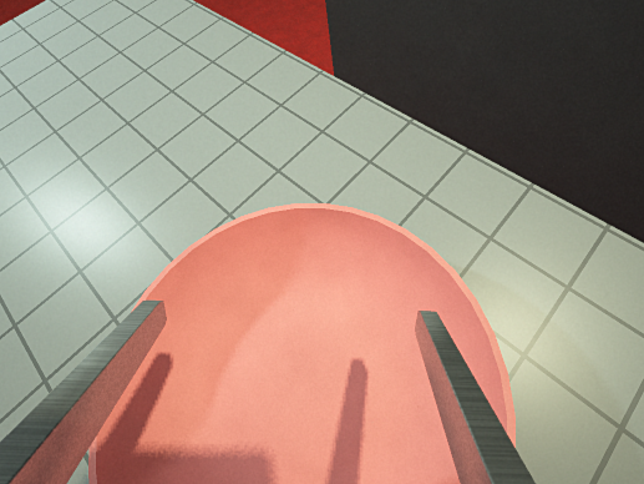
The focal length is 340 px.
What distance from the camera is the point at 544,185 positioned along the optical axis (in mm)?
614

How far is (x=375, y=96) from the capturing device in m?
0.769

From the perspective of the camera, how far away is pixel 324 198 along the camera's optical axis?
8.41 inches

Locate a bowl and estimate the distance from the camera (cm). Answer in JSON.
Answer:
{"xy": [294, 381], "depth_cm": 16.8}

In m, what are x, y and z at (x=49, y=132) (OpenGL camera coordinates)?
(-0.221, 0.089, -0.274)

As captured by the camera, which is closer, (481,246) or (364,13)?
(481,246)

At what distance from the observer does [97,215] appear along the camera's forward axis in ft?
0.762

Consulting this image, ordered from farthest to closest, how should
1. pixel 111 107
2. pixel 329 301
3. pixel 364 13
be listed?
pixel 364 13 → pixel 111 107 → pixel 329 301

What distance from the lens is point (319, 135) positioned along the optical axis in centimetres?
23.6

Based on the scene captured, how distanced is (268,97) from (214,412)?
21.5cm

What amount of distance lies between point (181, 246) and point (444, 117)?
0.621 m

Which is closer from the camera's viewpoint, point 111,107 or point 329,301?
point 329,301

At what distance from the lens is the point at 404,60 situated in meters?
0.631

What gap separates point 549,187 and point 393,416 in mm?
626

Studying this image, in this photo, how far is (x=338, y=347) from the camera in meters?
0.172

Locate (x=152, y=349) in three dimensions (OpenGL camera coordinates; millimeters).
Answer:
(-81, -52, -168)

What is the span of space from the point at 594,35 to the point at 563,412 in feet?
1.538

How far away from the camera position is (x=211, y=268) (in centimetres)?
18.1
